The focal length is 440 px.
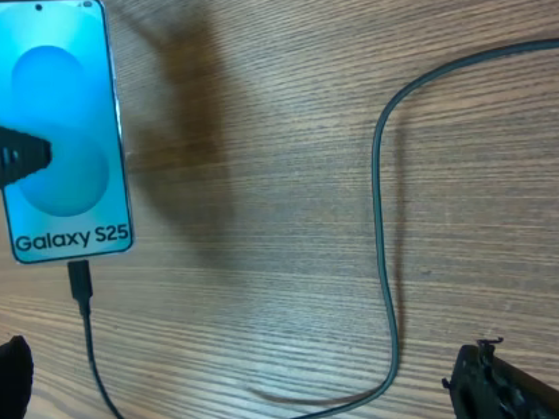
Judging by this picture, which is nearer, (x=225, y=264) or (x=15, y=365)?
(x=15, y=365)

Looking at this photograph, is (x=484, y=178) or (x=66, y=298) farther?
(x=66, y=298)

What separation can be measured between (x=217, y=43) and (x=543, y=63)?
173 millimetres

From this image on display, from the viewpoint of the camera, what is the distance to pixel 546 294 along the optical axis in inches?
8.57

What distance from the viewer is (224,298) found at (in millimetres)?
312

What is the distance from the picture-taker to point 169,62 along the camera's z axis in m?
0.287

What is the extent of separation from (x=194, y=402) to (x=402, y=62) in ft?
0.967

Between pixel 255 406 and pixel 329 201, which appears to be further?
pixel 255 406

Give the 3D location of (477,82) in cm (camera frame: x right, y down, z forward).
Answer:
(9.1, -5.9, 21.0)

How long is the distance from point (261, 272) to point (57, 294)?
24.2 cm

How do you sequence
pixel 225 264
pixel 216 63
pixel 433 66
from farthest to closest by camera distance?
pixel 225 264 > pixel 216 63 > pixel 433 66

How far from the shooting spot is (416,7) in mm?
214

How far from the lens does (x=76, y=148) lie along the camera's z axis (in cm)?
23.6

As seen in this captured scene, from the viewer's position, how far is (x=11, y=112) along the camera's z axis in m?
0.224

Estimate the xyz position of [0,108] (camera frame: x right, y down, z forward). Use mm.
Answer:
(-151, -55, 222)

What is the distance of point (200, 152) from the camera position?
29.3cm

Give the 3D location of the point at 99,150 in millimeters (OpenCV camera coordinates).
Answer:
(-102, -34, 239)

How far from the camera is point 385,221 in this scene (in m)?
0.245

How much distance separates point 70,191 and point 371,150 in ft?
0.552

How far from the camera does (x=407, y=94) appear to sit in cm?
22.5

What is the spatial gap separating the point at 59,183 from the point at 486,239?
0.227 m

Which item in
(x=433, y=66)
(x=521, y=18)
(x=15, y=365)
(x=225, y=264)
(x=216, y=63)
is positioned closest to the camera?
(x=15, y=365)

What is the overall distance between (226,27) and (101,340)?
29.8cm
